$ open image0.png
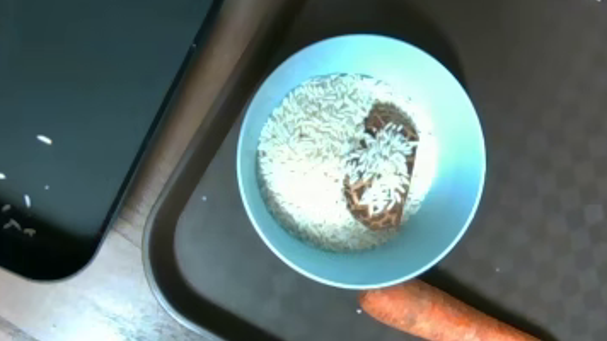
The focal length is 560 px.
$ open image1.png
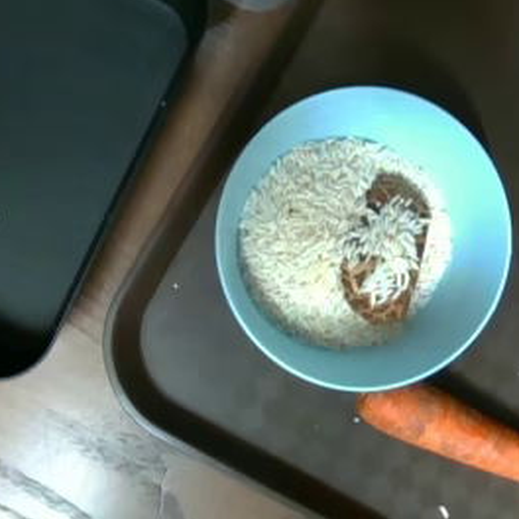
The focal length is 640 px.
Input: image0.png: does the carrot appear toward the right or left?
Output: right
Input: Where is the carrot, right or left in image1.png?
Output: right
